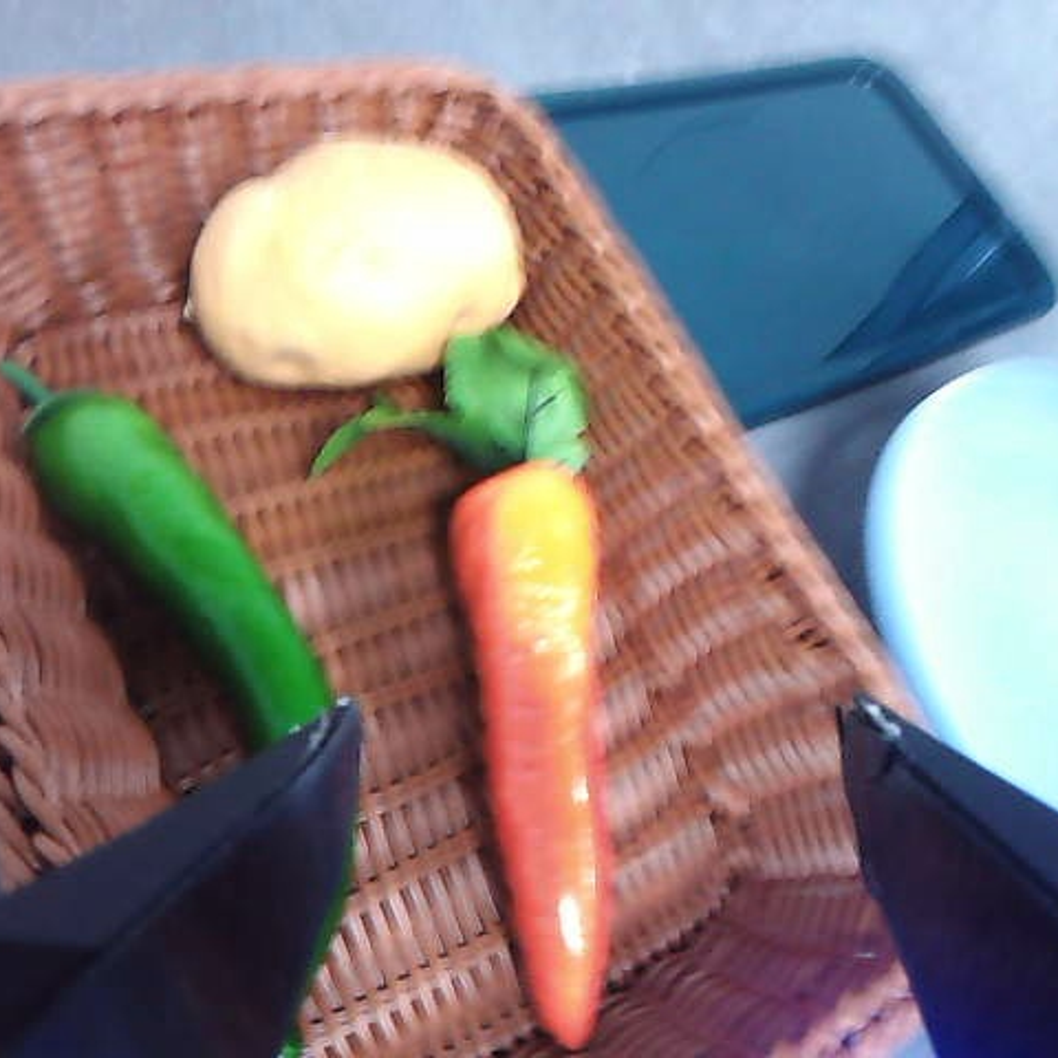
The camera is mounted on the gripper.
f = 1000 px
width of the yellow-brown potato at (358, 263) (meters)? Approx. 0.092 meters
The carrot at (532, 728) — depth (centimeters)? Approx. 25.4 centimeters
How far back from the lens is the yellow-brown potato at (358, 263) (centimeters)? Approx. 26.2 centimeters
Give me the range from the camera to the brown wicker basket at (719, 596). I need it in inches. Approx. 11.1 inches
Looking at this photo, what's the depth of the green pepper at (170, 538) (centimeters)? Approx. 23.7 centimeters
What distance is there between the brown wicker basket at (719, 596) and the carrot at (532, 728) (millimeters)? Approx. 66 millimeters
